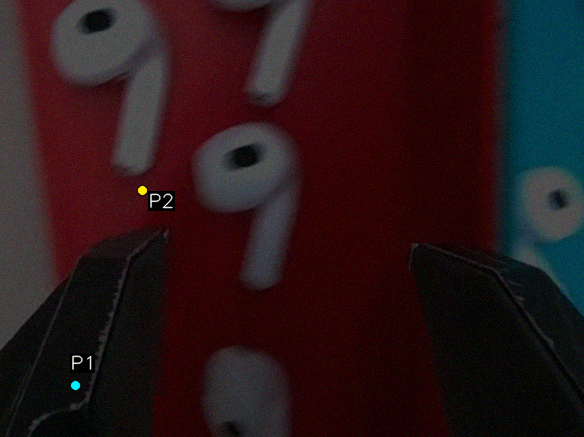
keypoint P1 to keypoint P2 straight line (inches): 2.3
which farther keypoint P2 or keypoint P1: keypoint P2
